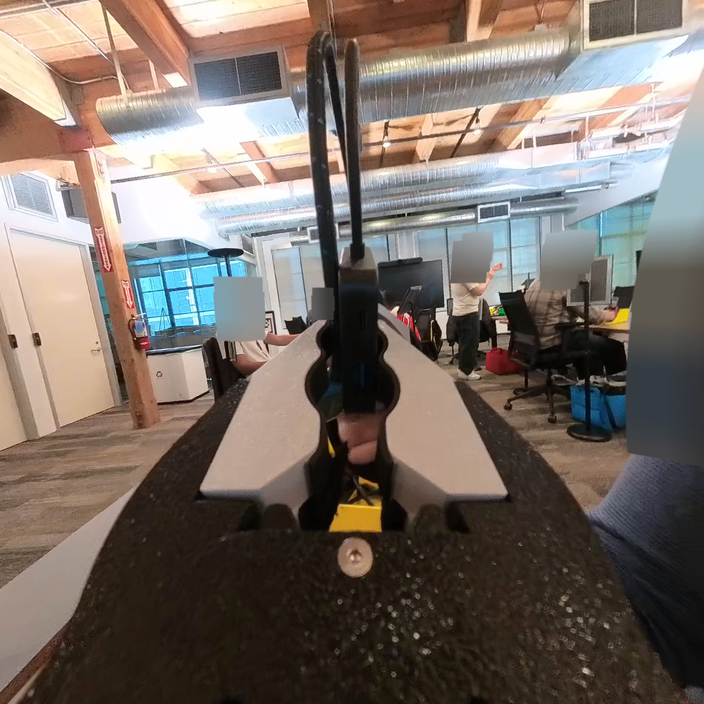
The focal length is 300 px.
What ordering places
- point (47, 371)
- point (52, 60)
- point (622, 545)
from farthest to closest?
1. point (47, 371)
2. point (52, 60)
3. point (622, 545)

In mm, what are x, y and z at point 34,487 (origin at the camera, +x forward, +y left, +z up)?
(2228, 2394, -1019)

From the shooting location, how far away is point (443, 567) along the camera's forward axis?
1.91 inches

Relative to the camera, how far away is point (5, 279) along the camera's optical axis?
322.5 cm

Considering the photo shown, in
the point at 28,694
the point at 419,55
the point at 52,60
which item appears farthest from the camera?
the point at 52,60

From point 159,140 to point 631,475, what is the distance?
3428 mm

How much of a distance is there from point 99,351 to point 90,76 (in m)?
3.262

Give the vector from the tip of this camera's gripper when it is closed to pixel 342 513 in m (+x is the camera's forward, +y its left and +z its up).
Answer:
(0.206, 0.012, -0.211)

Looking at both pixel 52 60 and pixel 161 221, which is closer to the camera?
pixel 52 60

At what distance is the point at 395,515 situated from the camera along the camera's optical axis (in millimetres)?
143

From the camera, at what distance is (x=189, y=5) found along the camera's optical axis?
87.74 inches

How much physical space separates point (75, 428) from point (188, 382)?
1310 millimetres

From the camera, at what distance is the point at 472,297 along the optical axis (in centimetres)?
377.9

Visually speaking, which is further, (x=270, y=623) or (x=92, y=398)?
(x=92, y=398)

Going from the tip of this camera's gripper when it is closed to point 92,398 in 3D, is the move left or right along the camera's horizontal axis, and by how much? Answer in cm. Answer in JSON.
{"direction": "left", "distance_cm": 363.8}

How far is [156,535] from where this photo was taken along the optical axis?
56 mm

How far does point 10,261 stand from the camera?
3293 mm

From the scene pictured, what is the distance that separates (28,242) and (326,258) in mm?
5264

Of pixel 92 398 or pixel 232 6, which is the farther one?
pixel 92 398

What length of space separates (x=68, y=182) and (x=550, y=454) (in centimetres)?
617.9

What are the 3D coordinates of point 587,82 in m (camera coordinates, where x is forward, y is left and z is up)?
(2.352, -1.876, 2.145)

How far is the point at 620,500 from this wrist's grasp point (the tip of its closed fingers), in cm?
31.1

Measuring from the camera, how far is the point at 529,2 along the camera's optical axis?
251.6 cm

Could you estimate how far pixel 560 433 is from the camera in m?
2.168

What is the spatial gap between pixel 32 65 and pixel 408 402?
14.112 feet

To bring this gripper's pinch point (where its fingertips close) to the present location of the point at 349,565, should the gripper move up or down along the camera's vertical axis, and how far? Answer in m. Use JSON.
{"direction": "down", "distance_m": 0.052}

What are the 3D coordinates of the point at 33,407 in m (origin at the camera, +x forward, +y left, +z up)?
(3.341, 3.602, -0.633)
